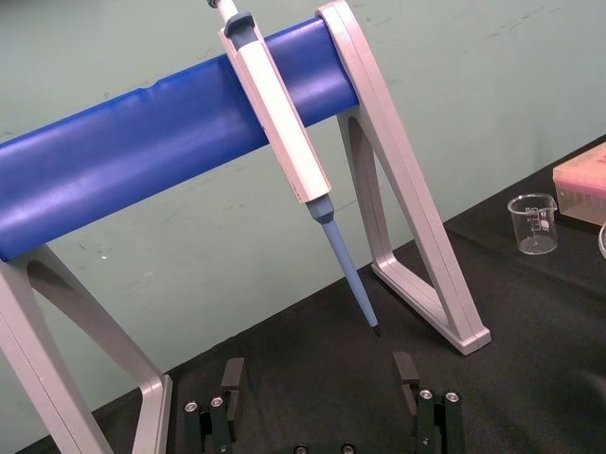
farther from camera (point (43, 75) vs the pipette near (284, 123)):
point (43, 75)
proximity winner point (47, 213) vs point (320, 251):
point (47, 213)
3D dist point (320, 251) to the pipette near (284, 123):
51cm
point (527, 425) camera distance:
21cm
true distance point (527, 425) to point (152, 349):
63cm
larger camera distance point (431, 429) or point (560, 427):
point (560, 427)
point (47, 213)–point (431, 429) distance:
26cm
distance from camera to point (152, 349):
68cm
